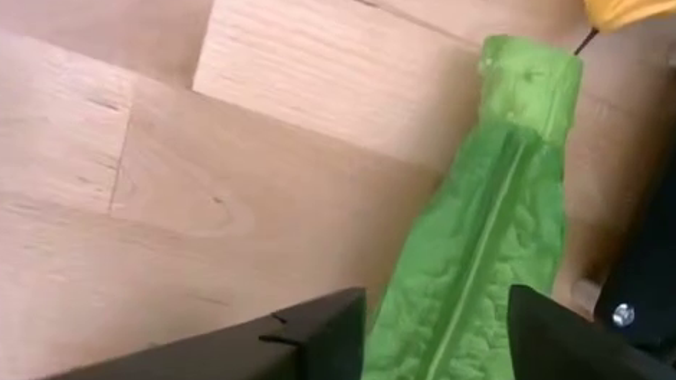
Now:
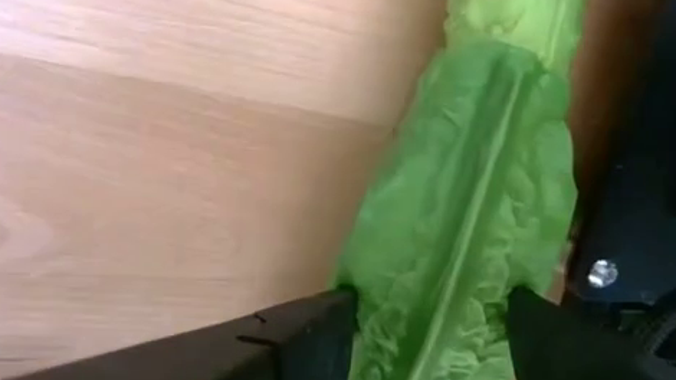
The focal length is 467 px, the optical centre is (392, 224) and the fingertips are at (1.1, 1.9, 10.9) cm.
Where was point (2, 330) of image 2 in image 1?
[213, 279]
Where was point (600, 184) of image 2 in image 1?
[627, 246]
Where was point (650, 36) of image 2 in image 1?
[673, 141]
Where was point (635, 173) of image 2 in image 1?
[653, 239]
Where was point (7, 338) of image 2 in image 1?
[214, 285]
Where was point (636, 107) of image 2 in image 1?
[656, 190]
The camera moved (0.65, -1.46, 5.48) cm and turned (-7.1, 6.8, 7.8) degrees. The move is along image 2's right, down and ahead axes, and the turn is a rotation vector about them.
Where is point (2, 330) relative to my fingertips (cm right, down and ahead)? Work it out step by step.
Match in image 1: (213, 279)
Lens distortion: small
Without the rotation = (213, 279) rotated by (7.1, -6.8, -7.8) degrees = (154, 251)
Shift in x = 154 - 2 = 152 px
Pixels from centre = 154 - 392 = -238 px
Depth = (focal length × move right - pixels from centre × move ahead) / shift = (467 × 0.65 - (-238) × 5.48) / 152 = (303.55 - (-1304.24)) / 152 = 1607.79 / 152 = 10.6 cm
Right of the camera = (x - centre x) × depth / focal length = (2 - 392) × 10.6 / 467 = -8.9 cm
Down from the camera = (y - centre y) × depth / focal length = (330 - 224) × 10.6 / 467 = 2.4 cm
Offset = (right, down, depth) - fingertips = (-8.9, 2.4, 10.6) - (1.1, 1.9, 10.9) = (-10.0, 0.5, -0.3) cm
Would closing now pinch that exact spot? no
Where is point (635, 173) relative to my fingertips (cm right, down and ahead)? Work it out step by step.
Match in image 1: (653, 239)
Lens distortion: small
Without the rotation = (653, 239) rotated by (7.1, -6.8, -7.8) degrees = (582, 152)
Shift in x = 582 - 635 = -53 px
Pixels from centre = 582 - 392 = 190 px
Depth = (focal length × move right - pixels from centre × move ahead) / shift = (467 × 0.65 - 190 × 5.48) / (-53) = (303.55 - 1041.2) / (-53) = -737.65 / (-53) = 13.9 cm
Right of the camera = (x - centre x) × depth / focal length = (635 - 392) × 13.9 / 467 = 7.2 cm
Down from the camera = (y - centre y) × depth / focal length = (173 - 224) × 13.9 / 467 = -1.5 cm
Offset = (right, down, depth) - fingertips = (7.2, -1.5, 13.9) - (1.1, 1.9, 10.9) = (6.1, -3.4, 3.0) cm
Would closing now pinch that exact spot? no
